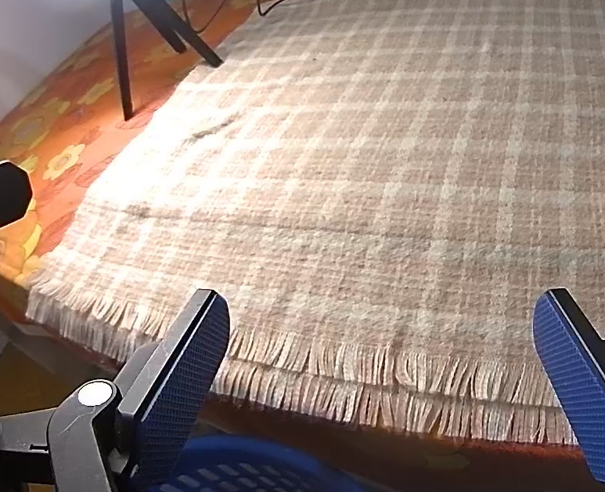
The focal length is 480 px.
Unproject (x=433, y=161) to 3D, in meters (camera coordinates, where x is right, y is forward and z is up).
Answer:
(0.093, 0.332, 0.060)

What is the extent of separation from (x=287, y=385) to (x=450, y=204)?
15.3 cm

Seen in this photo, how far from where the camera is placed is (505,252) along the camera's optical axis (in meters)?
0.27

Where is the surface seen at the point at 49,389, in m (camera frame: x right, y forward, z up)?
(-0.443, 0.732, -0.261)

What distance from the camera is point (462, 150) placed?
1.085 feet

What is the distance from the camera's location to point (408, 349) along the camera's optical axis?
25.2cm

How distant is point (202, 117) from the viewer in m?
0.47

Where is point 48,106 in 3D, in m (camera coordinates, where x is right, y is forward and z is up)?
(-0.436, 0.706, 0.210)

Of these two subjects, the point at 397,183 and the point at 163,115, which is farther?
the point at 163,115

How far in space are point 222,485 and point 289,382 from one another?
0.517 ft

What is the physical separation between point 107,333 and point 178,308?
64 millimetres

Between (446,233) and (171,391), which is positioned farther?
(446,233)

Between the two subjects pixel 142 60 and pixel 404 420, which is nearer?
pixel 404 420

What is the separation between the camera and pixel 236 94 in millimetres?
480

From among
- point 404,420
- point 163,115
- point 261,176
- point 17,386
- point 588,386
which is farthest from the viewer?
point 17,386

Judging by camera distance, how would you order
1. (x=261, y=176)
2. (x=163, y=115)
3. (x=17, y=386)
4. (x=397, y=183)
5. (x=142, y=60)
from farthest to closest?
1. (x=17, y=386)
2. (x=142, y=60)
3. (x=163, y=115)
4. (x=261, y=176)
5. (x=397, y=183)

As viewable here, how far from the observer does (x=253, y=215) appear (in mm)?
349

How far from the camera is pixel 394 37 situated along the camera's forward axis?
0.47 meters

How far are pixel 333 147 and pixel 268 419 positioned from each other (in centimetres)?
21.3

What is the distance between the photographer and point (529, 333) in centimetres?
23.3

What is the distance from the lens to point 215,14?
71.0cm

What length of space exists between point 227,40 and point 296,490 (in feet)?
1.73

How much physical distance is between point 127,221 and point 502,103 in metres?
0.33
